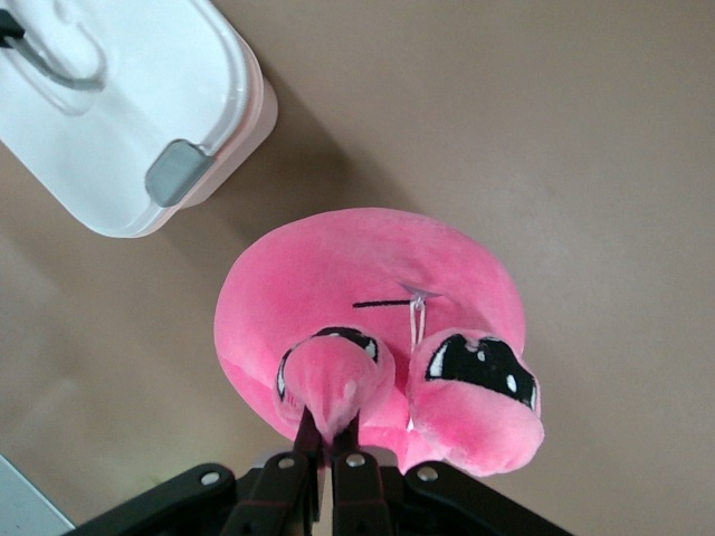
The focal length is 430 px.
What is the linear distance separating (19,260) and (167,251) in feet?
0.791

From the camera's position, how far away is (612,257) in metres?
0.494

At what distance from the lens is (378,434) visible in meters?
0.173

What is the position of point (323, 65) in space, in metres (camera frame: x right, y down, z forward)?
(-0.043, -0.238, 0.500)

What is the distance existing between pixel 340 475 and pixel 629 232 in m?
0.496

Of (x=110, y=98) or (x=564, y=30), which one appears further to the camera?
(x=564, y=30)

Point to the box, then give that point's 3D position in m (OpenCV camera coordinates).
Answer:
[145, 122], at (-0.203, -0.140, 0.406)

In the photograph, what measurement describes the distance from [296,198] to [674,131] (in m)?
0.427

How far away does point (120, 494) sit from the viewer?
696 mm

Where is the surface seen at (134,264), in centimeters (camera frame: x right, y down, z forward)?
(-31.4, -0.8, 59.9)

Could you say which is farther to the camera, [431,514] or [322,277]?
[322,277]

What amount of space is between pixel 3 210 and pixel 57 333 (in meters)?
0.192

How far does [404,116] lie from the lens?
0.499 meters

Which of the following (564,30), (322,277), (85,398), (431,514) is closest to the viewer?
(431,514)

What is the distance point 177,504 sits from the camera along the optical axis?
0.099m

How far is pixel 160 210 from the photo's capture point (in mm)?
412

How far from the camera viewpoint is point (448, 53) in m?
0.476

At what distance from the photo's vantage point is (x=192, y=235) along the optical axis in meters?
0.575
